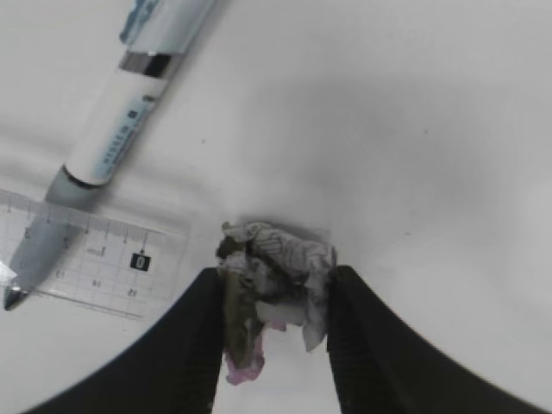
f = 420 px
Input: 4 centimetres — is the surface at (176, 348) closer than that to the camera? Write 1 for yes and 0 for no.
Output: 0
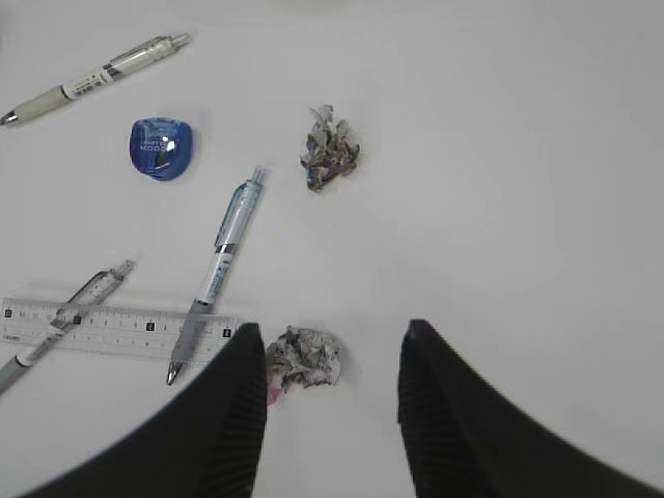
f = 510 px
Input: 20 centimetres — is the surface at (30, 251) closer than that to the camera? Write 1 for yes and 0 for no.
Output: 0
